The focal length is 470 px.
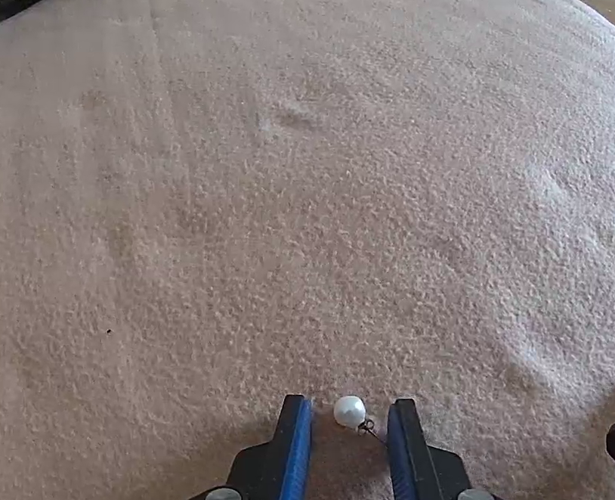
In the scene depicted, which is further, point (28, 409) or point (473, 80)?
point (473, 80)

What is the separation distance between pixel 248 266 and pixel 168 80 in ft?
0.402

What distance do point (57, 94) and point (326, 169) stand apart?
15.3 centimetres

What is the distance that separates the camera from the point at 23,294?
142 millimetres

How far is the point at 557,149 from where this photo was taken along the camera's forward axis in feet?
0.667

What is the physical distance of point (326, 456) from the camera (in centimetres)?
11.7

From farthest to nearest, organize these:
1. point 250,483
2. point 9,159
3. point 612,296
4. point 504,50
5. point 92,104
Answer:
1. point 504,50
2. point 92,104
3. point 9,159
4. point 612,296
5. point 250,483

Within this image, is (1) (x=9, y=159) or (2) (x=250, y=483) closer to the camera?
(2) (x=250, y=483)

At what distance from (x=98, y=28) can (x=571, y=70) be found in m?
0.311

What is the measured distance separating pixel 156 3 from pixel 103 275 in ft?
0.736

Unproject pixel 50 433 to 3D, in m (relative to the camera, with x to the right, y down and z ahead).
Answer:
(-0.077, 0.052, 0.115)

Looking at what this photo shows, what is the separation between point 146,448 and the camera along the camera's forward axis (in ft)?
0.378

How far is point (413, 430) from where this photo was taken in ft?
0.321

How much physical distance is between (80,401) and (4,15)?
34.2 centimetres

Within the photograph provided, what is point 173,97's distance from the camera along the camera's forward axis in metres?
0.208

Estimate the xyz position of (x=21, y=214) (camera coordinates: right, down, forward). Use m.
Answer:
(-0.116, -0.017, 0.163)

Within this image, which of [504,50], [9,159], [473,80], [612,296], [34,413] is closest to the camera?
[34,413]

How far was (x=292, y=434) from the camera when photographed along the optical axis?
9.7cm

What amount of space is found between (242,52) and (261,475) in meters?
0.214

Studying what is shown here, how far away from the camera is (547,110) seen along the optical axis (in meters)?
0.223

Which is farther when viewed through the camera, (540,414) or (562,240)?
(562,240)

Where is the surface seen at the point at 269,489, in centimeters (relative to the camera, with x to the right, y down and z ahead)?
(-0.8, 4.4, 7.8)

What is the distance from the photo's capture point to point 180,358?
0.434 feet
